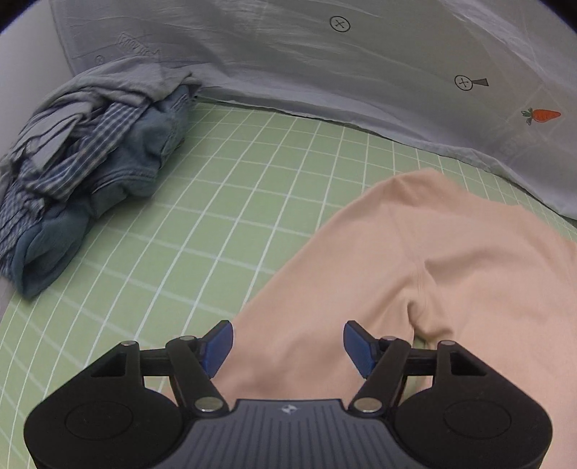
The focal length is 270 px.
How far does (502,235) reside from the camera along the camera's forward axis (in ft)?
0.85

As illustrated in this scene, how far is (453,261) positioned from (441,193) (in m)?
0.09

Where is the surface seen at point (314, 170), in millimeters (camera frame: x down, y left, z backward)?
(-110, -31, -300)

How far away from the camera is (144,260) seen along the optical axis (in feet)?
0.75

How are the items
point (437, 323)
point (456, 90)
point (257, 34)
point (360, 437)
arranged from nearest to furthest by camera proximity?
point (360, 437) → point (437, 323) → point (456, 90) → point (257, 34)

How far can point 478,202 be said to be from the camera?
0.931 ft

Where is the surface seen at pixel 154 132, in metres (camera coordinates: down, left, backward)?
(-0.143, 0.145, -0.241)

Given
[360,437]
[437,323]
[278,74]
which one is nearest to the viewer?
[360,437]

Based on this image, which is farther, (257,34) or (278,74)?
(278,74)

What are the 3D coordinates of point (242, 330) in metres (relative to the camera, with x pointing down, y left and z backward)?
(0.049, 0.034, -0.195)

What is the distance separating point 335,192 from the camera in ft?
0.92

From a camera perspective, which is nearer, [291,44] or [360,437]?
[360,437]

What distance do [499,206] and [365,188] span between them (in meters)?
0.21

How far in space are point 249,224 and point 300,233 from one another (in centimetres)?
4.9

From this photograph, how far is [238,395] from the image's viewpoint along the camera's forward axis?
16.9 centimetres

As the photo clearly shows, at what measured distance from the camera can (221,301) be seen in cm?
20.9

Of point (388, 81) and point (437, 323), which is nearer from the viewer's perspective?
point (437, 323)

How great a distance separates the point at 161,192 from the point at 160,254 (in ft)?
0.30

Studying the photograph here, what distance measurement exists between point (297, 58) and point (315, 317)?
1.219 ft

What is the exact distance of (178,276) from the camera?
0.22m

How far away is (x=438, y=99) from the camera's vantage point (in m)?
0.29

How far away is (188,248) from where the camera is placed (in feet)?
0.77

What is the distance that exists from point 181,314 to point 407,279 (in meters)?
0.19
